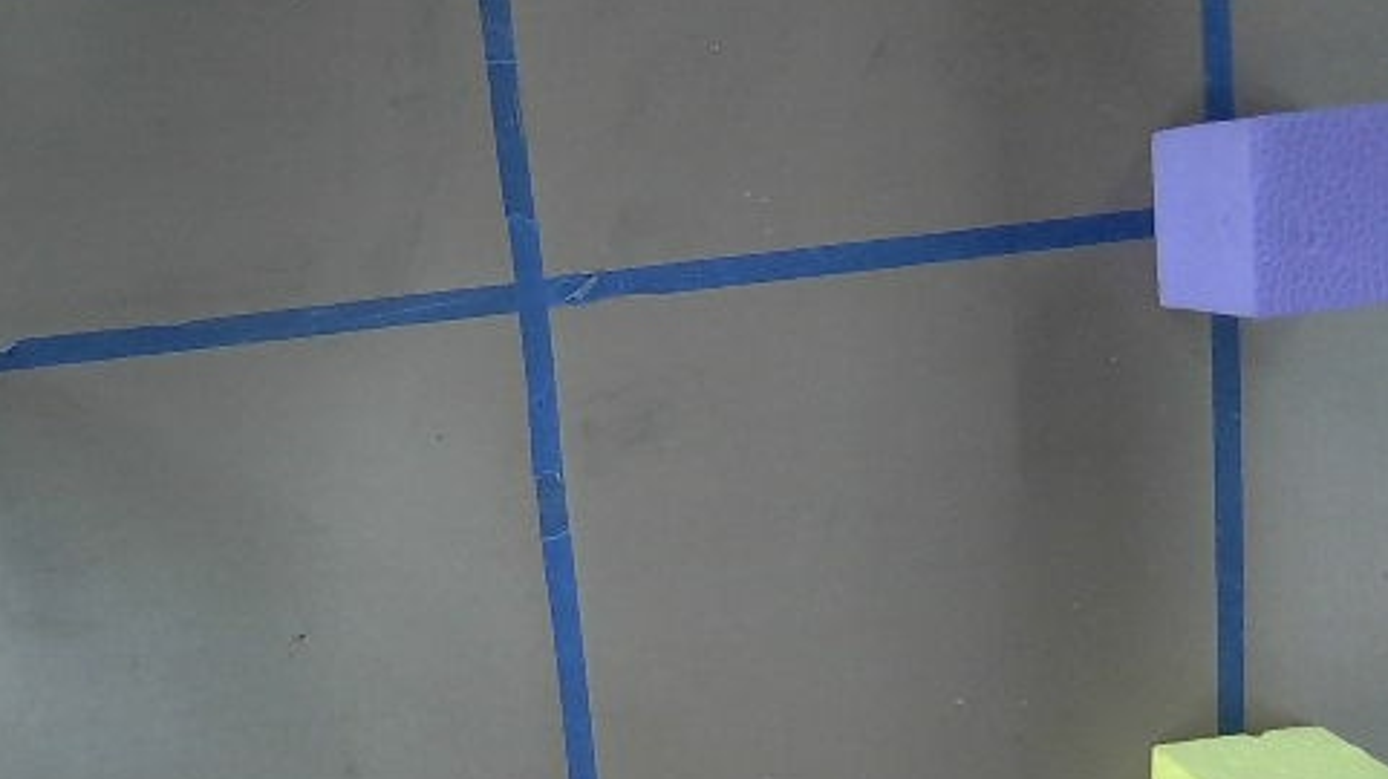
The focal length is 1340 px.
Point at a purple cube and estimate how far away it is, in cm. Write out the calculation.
Position in the image: (1288, 212)
Edges: (1295, 112), (1317, 310)
Span in pixels = √((1317 − 1295)² + (310 − 112)²) = 199 px
Real span ≈ 5.9 cm
Depth = focal length × real span / span in pixels = 1340 × 5.9 / 199 = 39.7 cm
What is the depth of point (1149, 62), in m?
0.448
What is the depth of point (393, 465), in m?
0.464
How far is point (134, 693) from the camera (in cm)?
47.5
